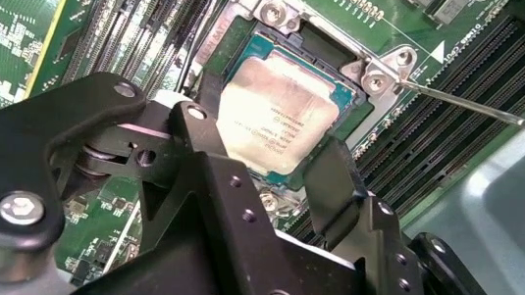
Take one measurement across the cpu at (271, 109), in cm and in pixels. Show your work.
Physical size ≈ 4.4 cm
Edges: (226, 84), (321, 138)
Apparent size = √((321 - 226)² + (138 - 84)²) = 109 px
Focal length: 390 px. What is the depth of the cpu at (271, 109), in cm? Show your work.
Distance from the camera = focal length · physical size / apparent size = 390 · 4.4 / 109 = 15.7 cm
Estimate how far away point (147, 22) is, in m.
0.14
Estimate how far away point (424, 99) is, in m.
0.15
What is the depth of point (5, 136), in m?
0.07
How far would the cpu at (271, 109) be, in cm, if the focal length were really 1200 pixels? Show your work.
Distance from the camera = focal length · physical size / apparent size = 1200 · 4.4 / 109 = 48.4 cm
